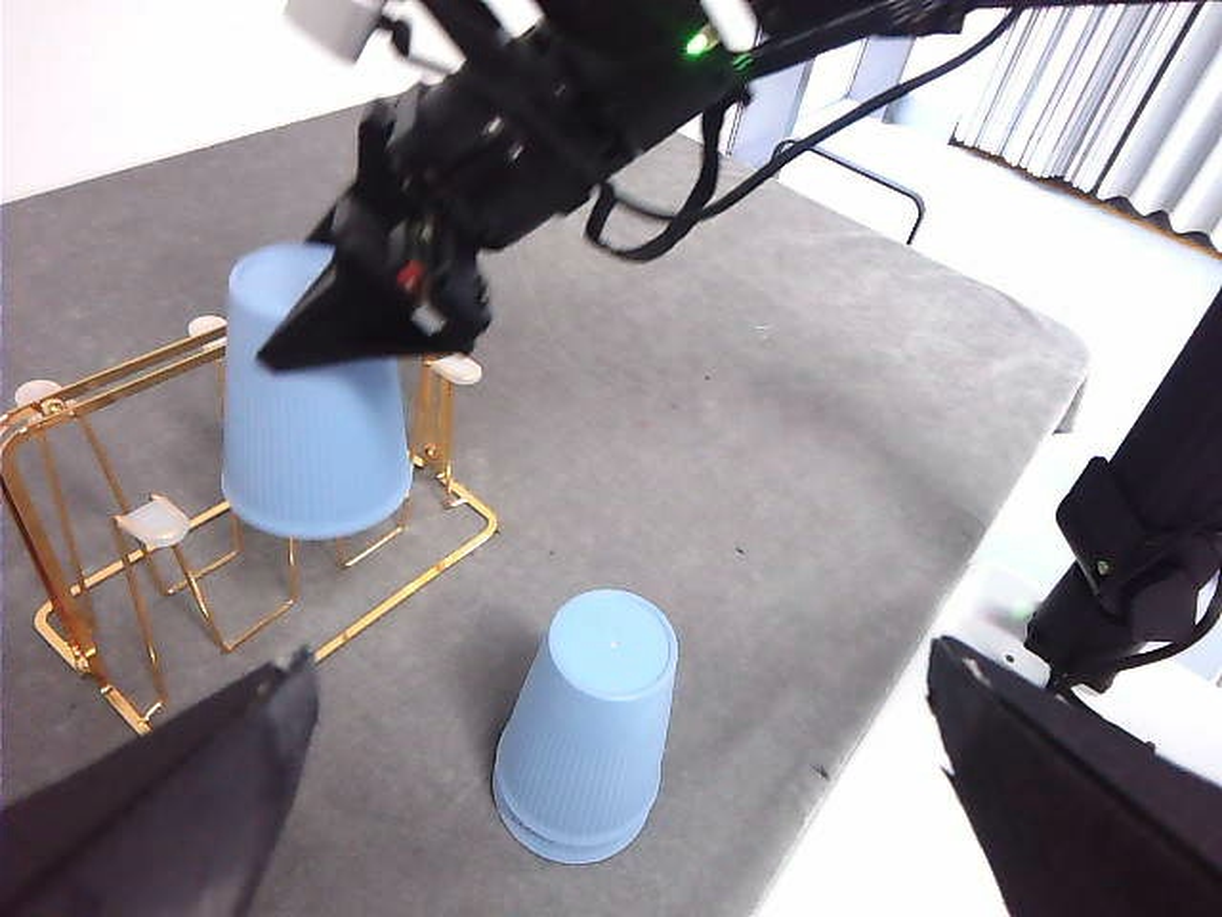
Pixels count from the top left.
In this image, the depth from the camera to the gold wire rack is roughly 339 mm.
